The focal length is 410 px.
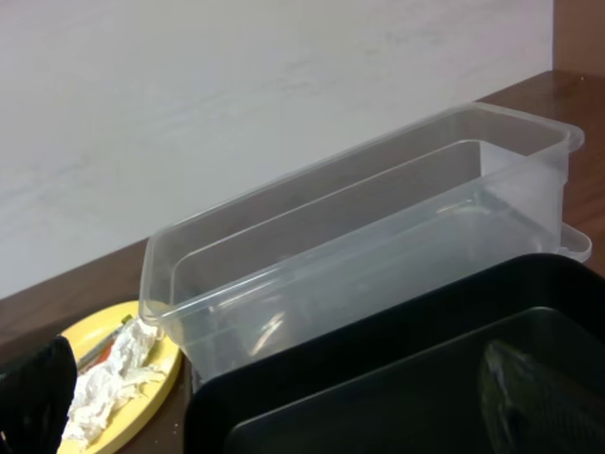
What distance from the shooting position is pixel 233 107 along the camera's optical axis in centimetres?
56.6

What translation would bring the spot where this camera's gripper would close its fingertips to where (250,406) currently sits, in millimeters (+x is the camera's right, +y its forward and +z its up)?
(-29, 187, -90)

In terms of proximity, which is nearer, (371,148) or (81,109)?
(371,148)

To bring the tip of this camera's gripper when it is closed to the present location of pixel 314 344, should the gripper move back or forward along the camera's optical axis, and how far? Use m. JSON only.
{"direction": "forward", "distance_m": 0.181}

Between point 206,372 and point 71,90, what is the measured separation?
0.43 metres

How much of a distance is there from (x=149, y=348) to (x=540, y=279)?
314mm

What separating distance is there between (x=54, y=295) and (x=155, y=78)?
329 mm

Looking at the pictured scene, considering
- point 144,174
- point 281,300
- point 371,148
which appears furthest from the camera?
point 144,174

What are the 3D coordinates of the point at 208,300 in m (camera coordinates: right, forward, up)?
(-0.058, 0.249, -0.046)

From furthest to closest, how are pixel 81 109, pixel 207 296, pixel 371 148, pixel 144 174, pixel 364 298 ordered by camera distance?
pixel 144 174, pixel 81 109, pixel 371 148, pixel 364 298, pixel 207 296

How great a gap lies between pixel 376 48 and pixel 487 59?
0.595 ft

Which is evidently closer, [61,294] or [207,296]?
[207,296]

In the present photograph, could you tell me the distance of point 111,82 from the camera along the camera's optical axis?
0.51 metres

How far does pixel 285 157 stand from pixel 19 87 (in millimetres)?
363

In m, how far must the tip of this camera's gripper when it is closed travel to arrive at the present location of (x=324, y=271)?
0.17

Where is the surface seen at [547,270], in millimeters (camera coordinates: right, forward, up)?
(162, 284, -29)

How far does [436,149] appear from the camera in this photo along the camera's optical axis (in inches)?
15.53

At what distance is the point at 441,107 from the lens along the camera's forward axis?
0.65 metres

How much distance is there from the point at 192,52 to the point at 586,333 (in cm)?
50.6

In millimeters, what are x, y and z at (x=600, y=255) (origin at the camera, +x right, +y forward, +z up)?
(225, 326, -22)

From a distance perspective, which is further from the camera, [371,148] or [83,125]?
[83,125]

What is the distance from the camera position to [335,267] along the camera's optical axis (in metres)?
0.27

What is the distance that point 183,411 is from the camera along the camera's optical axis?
1.013 ft

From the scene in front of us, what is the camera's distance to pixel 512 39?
632mm

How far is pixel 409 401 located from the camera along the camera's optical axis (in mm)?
264

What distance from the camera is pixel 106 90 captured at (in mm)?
515

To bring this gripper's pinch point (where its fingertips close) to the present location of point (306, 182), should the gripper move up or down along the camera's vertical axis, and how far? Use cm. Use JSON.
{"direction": "up", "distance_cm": 7.5}
